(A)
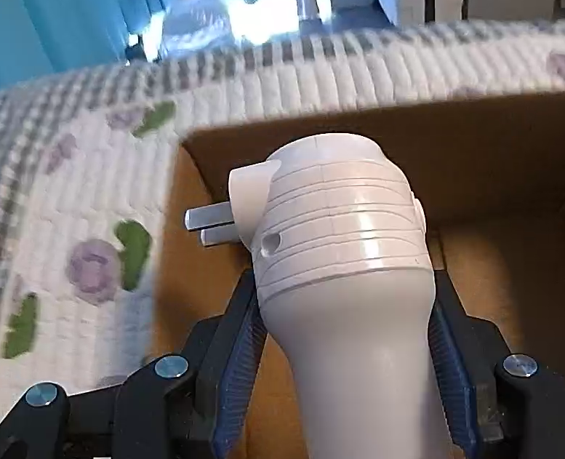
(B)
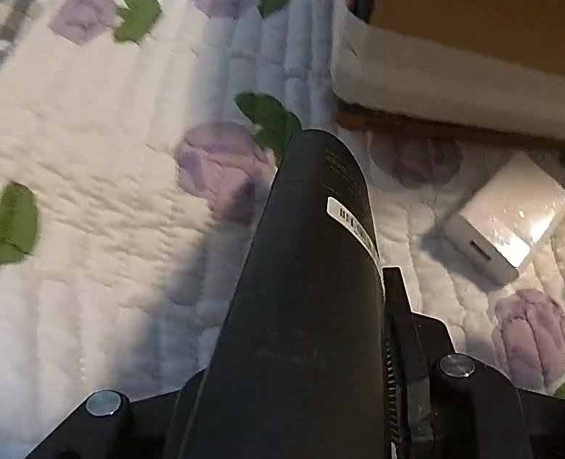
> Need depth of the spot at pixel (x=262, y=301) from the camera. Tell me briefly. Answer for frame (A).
That's 9.4 cm.
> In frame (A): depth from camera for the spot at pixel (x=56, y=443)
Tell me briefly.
Approximately 6.2 cm.
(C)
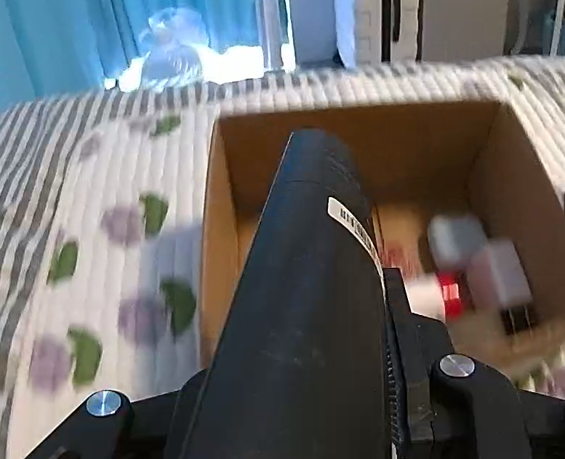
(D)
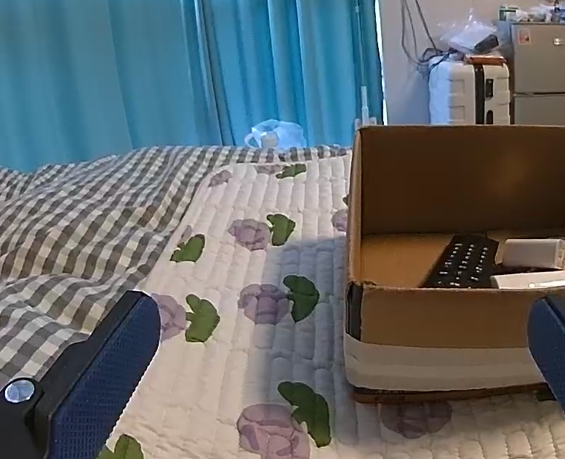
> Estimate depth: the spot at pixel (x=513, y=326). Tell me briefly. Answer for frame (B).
That's 16.7 cm.
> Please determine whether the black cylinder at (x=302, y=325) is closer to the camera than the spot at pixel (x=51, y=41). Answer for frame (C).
Yes.
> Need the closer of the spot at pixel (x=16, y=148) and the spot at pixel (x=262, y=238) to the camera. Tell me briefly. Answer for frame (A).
That would be the spot at pixel (x=262, y=238).
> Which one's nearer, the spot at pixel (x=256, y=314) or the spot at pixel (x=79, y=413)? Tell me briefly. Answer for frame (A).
Going with the spot at pixel (x=79, y=413).
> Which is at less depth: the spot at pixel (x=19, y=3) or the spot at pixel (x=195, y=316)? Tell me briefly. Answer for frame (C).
It looks like the spot at pixel (x=195, y=316) is nearer.
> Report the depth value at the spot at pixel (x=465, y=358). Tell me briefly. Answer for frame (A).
About 7.8 cm.
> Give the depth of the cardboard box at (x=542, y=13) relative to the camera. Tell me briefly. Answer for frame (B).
That's 12.0 cm.
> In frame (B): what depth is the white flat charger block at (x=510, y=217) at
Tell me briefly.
Around 17.5 cm.
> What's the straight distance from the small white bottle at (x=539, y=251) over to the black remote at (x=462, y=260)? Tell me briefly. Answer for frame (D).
Roughly 6.0 cm in a straight line.
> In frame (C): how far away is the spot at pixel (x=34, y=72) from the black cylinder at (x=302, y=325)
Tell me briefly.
My estimate is 160.0 cm.
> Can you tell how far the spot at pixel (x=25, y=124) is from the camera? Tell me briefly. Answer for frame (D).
Looks like 104.7 cm.
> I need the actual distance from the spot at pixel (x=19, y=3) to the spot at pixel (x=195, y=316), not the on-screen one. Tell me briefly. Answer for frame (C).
Around 142.5 cm, point to point.
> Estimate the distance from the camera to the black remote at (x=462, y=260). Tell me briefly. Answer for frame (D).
Maybe 31.7 cm.
